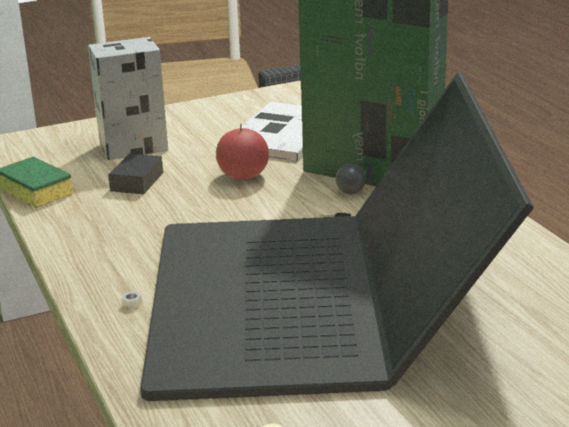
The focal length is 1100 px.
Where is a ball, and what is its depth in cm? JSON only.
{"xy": [350, 179], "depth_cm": 140.8}
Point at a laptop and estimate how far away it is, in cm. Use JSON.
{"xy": [336, 274], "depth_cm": 121.8}
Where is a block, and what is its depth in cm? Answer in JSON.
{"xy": [135, 173], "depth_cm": 145.0}
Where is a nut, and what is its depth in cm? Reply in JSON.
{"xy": [132, 300], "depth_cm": 118.8}
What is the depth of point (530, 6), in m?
5.21
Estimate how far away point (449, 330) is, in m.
1.13
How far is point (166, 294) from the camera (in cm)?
119.2
